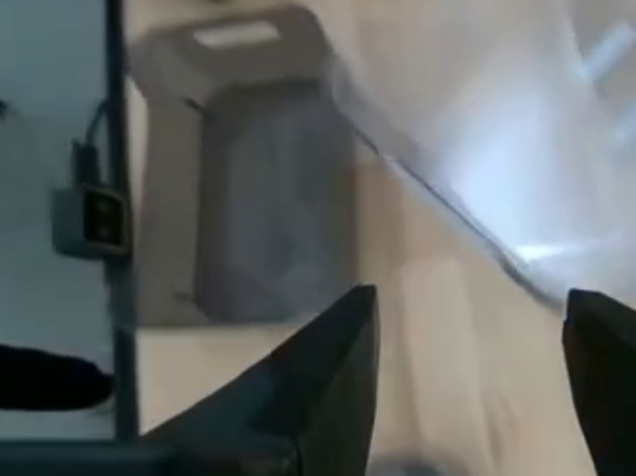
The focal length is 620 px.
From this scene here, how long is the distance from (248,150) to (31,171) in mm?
1441

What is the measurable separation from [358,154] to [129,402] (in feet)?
0.77

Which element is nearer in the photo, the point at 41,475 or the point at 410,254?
the point at 41,475

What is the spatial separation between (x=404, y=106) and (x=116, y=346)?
0.885ft

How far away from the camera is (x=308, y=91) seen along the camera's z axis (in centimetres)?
46.4

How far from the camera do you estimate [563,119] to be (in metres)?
0.39

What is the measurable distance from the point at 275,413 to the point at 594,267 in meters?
0.35

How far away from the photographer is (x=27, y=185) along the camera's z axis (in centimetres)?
173.3

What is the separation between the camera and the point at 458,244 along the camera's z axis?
1.322 ft

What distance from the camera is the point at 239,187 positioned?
469 millimetres

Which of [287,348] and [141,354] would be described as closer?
[287,348]

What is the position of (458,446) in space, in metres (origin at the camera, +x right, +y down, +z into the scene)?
(0.087, 0.128, 0.382)

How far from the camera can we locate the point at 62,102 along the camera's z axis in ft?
5.72

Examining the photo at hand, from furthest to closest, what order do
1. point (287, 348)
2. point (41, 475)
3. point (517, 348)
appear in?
point (517, 348), point (287, 348), point (41, 475)

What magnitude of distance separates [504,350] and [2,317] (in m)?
1.58

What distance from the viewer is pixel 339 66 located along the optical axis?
45.9 centimetres

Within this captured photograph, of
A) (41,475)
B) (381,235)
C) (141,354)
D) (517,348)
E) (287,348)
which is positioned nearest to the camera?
(41,475)

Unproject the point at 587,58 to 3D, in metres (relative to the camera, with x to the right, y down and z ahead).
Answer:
(0.182, -0.121, 0.391)

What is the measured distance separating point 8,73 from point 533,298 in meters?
1.81

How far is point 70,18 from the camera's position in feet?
5.88

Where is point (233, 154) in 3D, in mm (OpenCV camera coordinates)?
(-60, -63, 476)

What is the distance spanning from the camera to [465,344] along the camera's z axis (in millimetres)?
390
